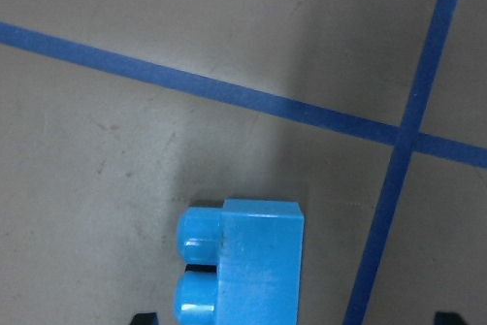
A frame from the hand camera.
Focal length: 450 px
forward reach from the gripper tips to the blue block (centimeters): 4.1
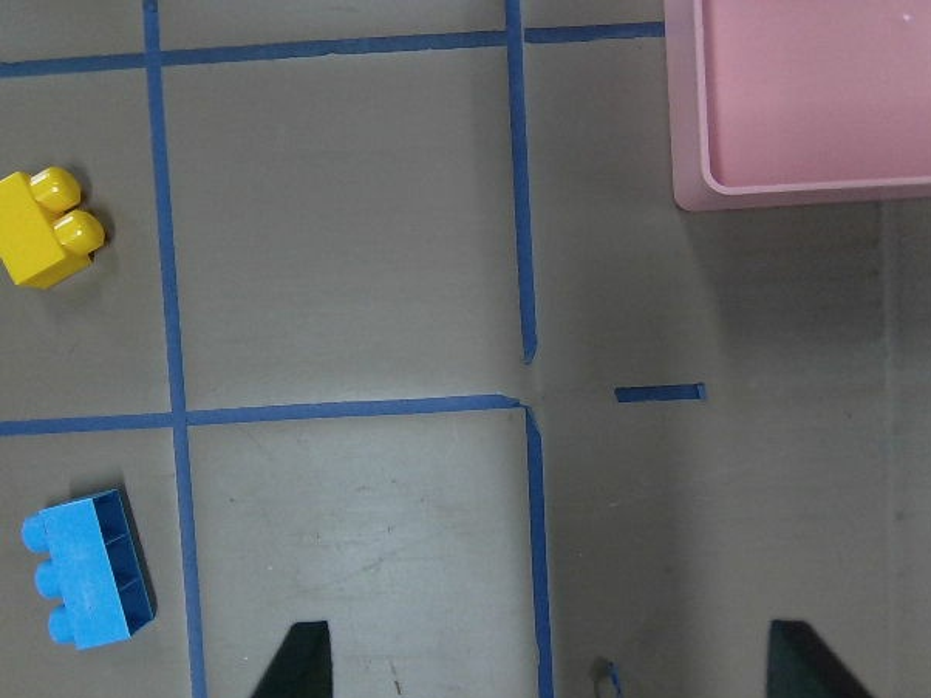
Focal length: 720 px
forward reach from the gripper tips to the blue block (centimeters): 28.9
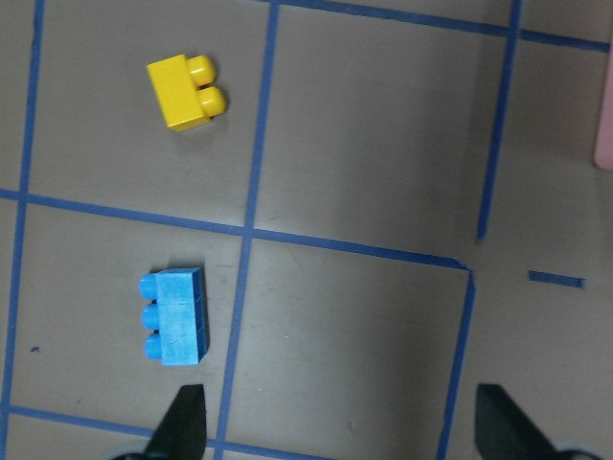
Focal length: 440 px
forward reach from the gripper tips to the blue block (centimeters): 27.6
